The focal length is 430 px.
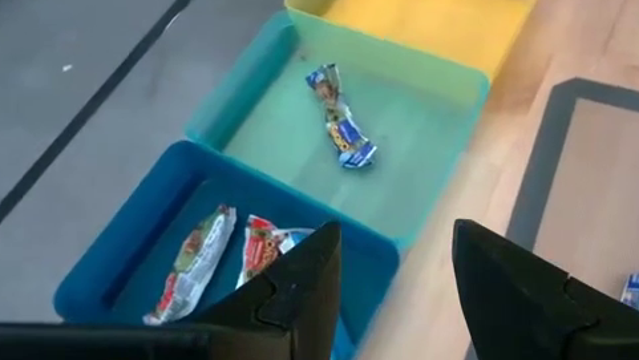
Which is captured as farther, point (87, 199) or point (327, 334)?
point (87, 199)

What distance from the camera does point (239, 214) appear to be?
451 millimetres

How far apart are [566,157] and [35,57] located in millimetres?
2302

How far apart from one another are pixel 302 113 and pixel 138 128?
1.39 metres

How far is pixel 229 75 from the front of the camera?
463 millimetres

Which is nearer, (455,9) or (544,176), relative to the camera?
(544,176)

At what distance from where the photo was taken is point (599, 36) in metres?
0.46

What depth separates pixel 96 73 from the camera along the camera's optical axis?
189.1 cm

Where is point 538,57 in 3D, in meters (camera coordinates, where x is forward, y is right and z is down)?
(0.466, 0.248, -0.138)

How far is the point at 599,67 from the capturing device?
0.44 m

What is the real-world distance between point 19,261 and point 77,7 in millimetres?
1280

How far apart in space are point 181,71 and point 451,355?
1.70 m

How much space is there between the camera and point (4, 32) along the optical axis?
2160 millimetres

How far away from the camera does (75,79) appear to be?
1905 mm

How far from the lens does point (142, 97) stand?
1772 mm

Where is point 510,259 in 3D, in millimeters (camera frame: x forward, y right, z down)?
(78, 36, 15)

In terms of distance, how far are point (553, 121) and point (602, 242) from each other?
13.1 cm

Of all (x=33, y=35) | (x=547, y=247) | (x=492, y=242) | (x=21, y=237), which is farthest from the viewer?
(x=33, y=35)

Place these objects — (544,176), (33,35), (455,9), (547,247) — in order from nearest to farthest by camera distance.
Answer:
(547,247), (544,176), (455,9), (33,35)

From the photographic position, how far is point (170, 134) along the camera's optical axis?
1651 millimetres

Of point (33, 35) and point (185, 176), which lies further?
point (33, 35)

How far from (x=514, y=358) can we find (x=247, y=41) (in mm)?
1855

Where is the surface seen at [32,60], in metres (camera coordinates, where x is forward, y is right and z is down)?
(2.018, -1.312, -0.550)
